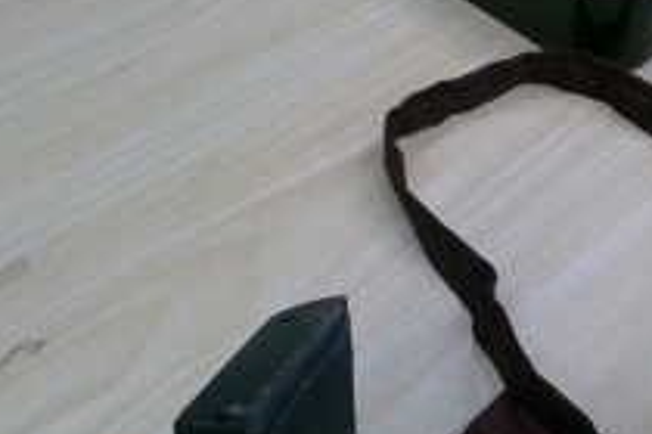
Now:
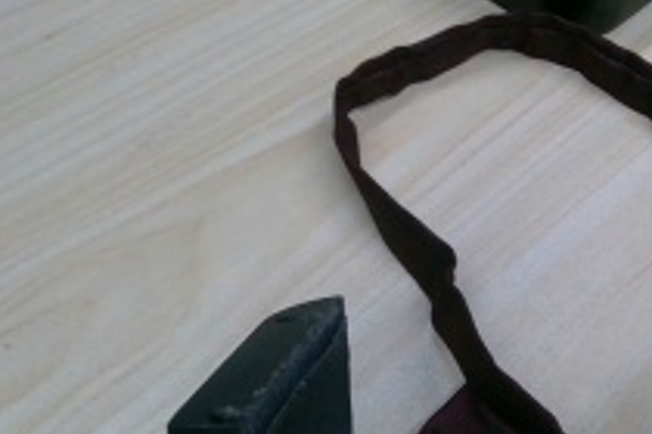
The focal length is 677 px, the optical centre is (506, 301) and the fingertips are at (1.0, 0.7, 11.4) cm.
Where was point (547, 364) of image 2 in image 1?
[581, 374]
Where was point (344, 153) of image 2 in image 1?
[392, 177]
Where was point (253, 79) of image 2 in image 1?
[307, 108]
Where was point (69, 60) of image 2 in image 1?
[140, 90]
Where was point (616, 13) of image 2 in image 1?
[644, 51]
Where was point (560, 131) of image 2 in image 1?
[592, 160]
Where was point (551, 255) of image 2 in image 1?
[584, 274]
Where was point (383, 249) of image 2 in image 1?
[427, 265]
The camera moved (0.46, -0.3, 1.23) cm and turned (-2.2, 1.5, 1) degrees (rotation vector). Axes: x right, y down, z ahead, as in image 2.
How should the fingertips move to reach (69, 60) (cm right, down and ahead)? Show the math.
Match in image 1: (140, 90)
Lens distortion: small
Without the rotation = (140, 90) rotated by (2.2, -1.5, -1) degrees = (108, 65)
Parallax in x = 108 - 69 = 39 px
Pixels from centre = 108 - 506 = -398 px
Depth = (focal length · move right - pixels from centre · move ahead) / parallax = (677 · 0.46 - (-398) · 1.23) / 39 = (311.42 - (-489.54)) / 39 = 800.96 / 39 = 20.5 cm
Right of the camera ≈ -13.4 cm
Down from the camera ≈ -7.4 cm
Offset = (right, down, depth) - fingertips = (-13.4, -7.4, 20.5) - (1.0, 0.7, 11.4) = (-14.4, -8.1, 9.1) cm
Between the fingers? no
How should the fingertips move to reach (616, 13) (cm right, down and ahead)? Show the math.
Match in image 1: (644, 51)
Lens distortion: small
Without the rotation = (644, 51) rotated by (2.2, -1.5, -1) degrees = (623, 20)
Parallax in x = 623 - 616 = 7 px, too small to triangulate
Estimated depth ≈ 20.3 cm
Right of the camera = (x - centre x) · depth / focal length = (616 - 506) · 20.3 / 677 = 3.3 cm
Down from the camera = (y - centre y) · depth / focal length = (13 - 301) · 20.3 / 677 = -8.6 cm
Offset = (right, down, depth) - fingertips = (3.3, -8.6, 20.3) - (1.0, 0.7, 11.4) = (2.3, -9.3, 8.9) cm
Between the fingers? no
